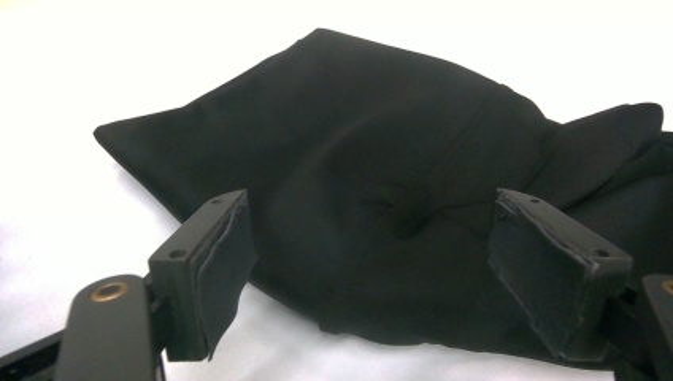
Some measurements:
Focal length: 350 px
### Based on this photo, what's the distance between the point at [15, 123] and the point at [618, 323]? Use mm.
Somewhere around 235 mm.

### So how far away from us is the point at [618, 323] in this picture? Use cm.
About 6.5 cm from the camera.

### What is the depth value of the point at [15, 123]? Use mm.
Looks like 162 mm.

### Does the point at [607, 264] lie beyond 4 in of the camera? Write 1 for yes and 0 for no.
0

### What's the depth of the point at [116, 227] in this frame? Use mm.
Approximately 143 mm.

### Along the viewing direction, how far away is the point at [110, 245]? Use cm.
About 13.9 cm.

